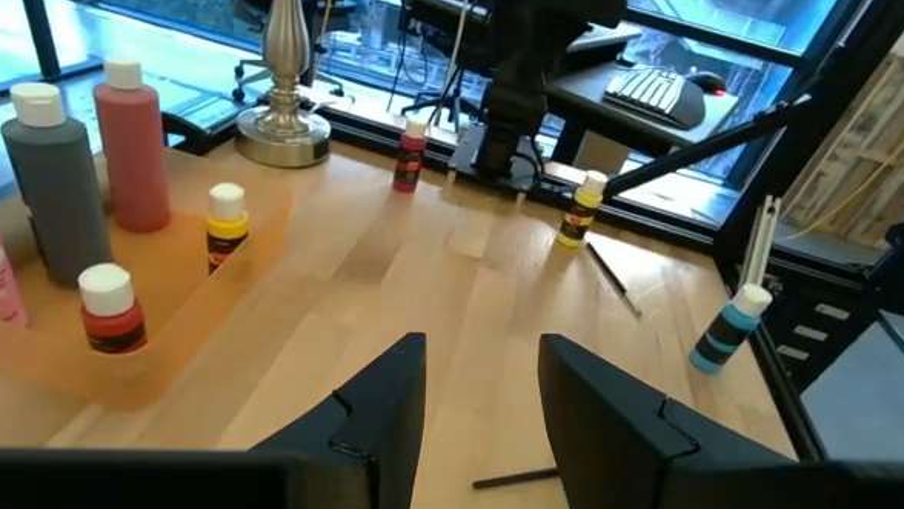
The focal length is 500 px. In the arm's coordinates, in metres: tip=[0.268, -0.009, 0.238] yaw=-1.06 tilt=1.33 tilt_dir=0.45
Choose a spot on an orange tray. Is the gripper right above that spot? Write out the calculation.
Orange tray: at (42, 354)
Going straight down, the gripper lands: below the picture
Offset right in the picture ≈ -0.217 m
Offset up in the picture ≈ 0.149 m
Picture right, in the arm's axes = (cos(yaw), sin(yaw)) = (cos(-1.06), sin(-1.06)) = (0.489, -0.872)
Picture up, in the arm's axes = (-sin(yaw), cos(yaw)) = (0.872, 0.489)
Move = offset right · picture right + offset up · picture up = -0.217 · (0.489, -0.872) + 0.149 · (0.872, 0.489) = (0.024, 0.262) m
New position = tip + move = (0.268, -0.009) + (0.024, 0.262) = (0.292, 0.253) m
Length of the move = √(0.024² + 0.262²) = 0.263 m
Lined up (within 0.02 m)? 0.263 ≥ 0.02, so no
